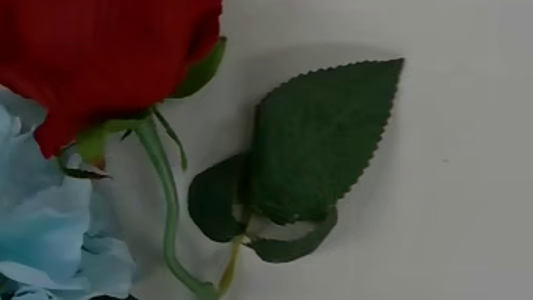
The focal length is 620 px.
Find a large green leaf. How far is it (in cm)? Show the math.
Pixel: (308, 144)
Endpoints: (297, 220), (335, 67)
Apparent size = √((335 − 297)² + (220 − 67)²) = 158 px
Real size ≈ 5.6 cm
Depth = focal length × real size ÷ apparent size = 620 × 5.6 ÷ 158 = 22.0 cm
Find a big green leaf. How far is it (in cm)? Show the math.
Pixel: (211, 200)
Endpoints: (214, 239), (217, 164)
Apparent size = √((217 − 214)² + (239 − 164)²) = 75 px
Real size ≈ 3.1 cm
Depth = focal length × real size ÷ apparent size = 620 × 3.1 ÷ 75 = 25.6 cm
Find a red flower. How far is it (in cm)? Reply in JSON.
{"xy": [114, 13], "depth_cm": 17.6}
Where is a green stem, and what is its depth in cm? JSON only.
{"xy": [207, 297], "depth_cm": 25.3}
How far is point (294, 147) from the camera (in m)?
0.217
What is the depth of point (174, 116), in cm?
24.5
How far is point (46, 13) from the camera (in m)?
0.176
